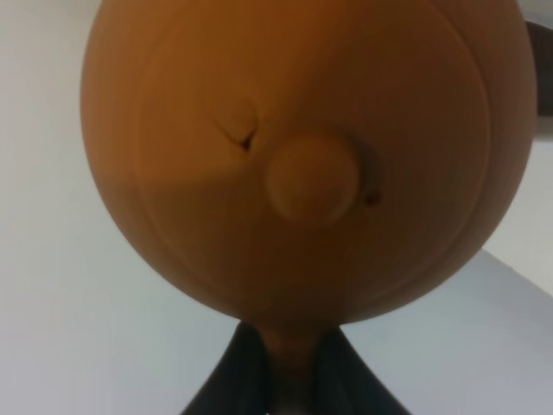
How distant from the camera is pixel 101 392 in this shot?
376mm

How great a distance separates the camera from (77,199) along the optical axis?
1.110 feet

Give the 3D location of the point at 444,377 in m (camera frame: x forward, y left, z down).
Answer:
(0.338, -0.108, 0.110)

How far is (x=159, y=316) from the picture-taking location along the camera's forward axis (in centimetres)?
36.0

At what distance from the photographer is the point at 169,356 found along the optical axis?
1.208 ft

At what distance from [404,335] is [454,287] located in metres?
0.043

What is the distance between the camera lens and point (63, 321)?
36.3cm

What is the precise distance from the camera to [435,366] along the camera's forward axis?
33.7cm

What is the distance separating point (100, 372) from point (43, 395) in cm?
4.4

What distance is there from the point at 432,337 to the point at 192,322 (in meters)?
0.157

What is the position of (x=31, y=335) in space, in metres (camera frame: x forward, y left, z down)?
(0.365, 0.167, 0.089)

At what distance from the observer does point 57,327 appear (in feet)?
1.194

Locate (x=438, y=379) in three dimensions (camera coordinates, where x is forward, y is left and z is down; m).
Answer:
(0.339, -0.104, 0.111)

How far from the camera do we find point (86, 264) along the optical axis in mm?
352

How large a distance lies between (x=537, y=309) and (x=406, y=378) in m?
0.091

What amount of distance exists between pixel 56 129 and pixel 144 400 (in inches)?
7.78

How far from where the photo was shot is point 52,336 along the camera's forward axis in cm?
36.6

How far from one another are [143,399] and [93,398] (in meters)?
0.035
